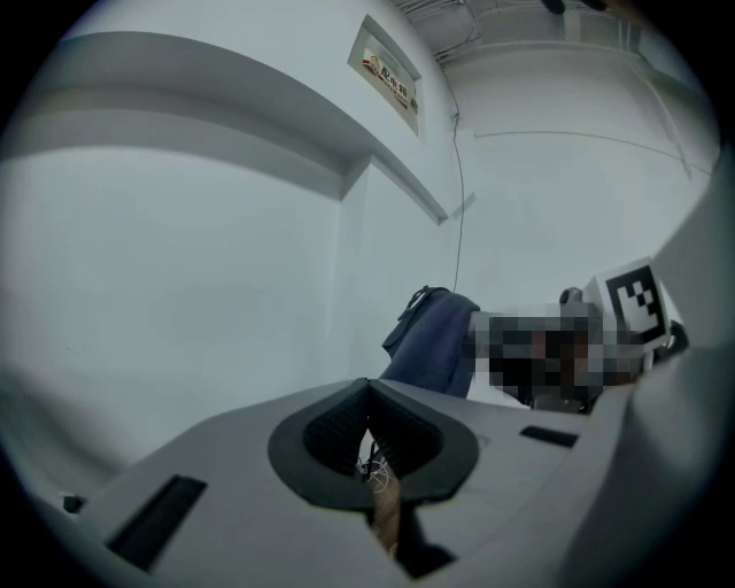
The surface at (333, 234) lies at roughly 55.2 cm from the camera.
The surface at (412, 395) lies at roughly 8.3 cm from the camera.
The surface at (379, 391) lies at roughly 9.2 cm from the camera.
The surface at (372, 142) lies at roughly 41.3 cm from the camera.
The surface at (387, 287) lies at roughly 64.2 cm from the camera.
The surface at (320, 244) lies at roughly 52.2 cm from the camera.
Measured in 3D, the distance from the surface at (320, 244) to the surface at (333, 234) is 6.0 cm.
